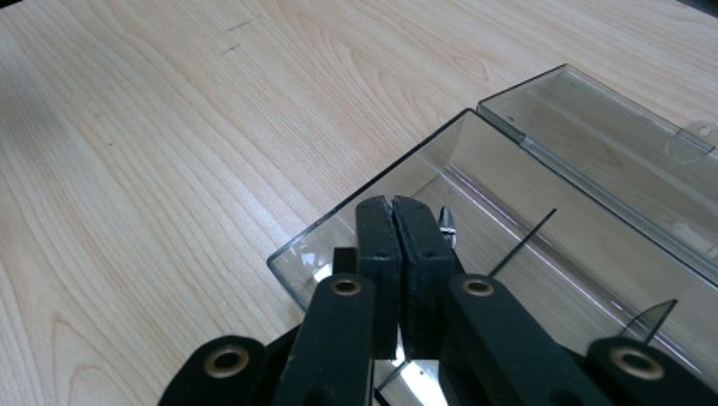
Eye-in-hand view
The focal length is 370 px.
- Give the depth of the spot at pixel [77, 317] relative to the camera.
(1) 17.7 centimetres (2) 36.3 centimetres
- (1)
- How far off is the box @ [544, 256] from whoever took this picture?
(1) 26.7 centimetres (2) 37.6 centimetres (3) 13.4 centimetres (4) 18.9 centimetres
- (4)
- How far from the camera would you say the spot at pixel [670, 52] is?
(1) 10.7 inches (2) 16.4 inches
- (1)
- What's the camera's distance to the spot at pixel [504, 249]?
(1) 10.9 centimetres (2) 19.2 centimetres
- (2)
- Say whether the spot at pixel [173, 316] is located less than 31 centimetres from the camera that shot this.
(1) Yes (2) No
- (1)
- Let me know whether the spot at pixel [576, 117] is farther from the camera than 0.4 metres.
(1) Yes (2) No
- (2)
